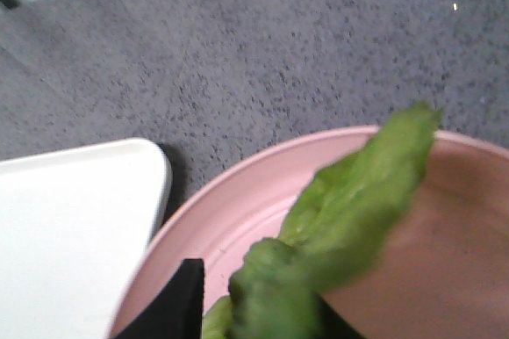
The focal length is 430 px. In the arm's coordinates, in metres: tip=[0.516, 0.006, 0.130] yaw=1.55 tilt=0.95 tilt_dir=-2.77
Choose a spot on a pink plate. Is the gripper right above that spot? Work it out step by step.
Pink plate: at (437, 301)
Going straight down, the gripper lands at: (238, 291)
Offset right in the picture ≈ 0.046 m
Offset up in the picture ≈ 0.008 m, ignoring height (the point only appears below the landing spot because of the viewpoint)
Picture right, in the arm's axes = (cos(yaw), sin(yaw)) = (cos(1.55), sin(1.55)) = (0.021, 1.000)
Picture up, in the arm's axes = (-sin(yaw), cos(yaw)) = (-1.000, 0.021)
Move = offset right · picture right + offset up · picture up = 0.046 · (0.021, 1.000) + 0.008 · (-1.000, 0.021) = (-0.007, 0.046) m
Target = tip + move = (0.516, 0.006) + (-0.007, 0.046) = (0.509, 0.052) m
Distance to move = √((-0.007)² + 0.046²) = 0.047 m
Lined up (within 0.02 m)? 0.047 ≥ 0.02, so no
